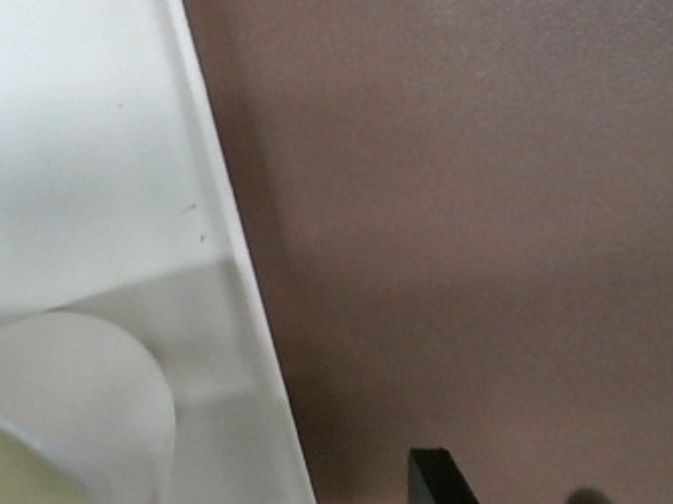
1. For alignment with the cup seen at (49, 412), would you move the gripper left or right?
left
